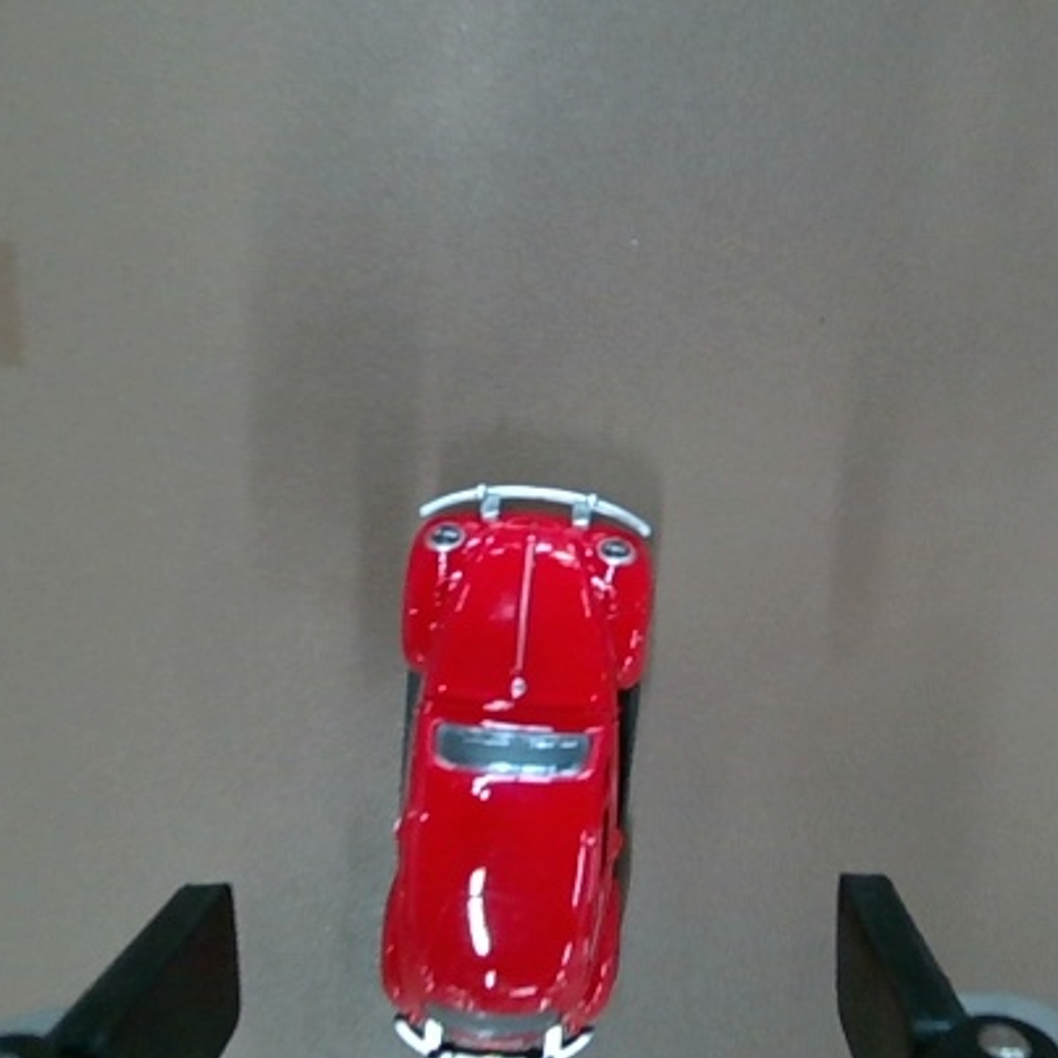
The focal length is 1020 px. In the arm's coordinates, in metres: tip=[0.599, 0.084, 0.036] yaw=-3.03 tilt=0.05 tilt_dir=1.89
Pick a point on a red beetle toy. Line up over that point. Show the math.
Red beetle toy: pixel (513, 781)
Going straight down, the gripper lands at: (546, 867)
Offset right in the picture ≈ -0.005 m
Offset up in the picture ≈ 0.016 m
Picture right, in the arm's axes = (cos(yaw), sin(yaw)) = (cos(-3.03), sin(-3.03)) = (-0.994, -0.111)
Picture up, in the arm's axes = (-sin(yaw), cos(yaw)) = (0.111, -0.994)
Move = offset right · picture right + offset up · picture up = -0.005 · (-0.994, -0.111) + 0.016 · (0.111, -0.994) = (0.007, -0.015) m
Goal = tip + move = (0.599, 0.084) + (0.007, -0.015) = (0.606, 0.069) m
Distance to move = √(0.007² + (-0.015)²) = 0.017 m
Lined up already (within 0.02 m)? 0.017 < 0.02, so yes
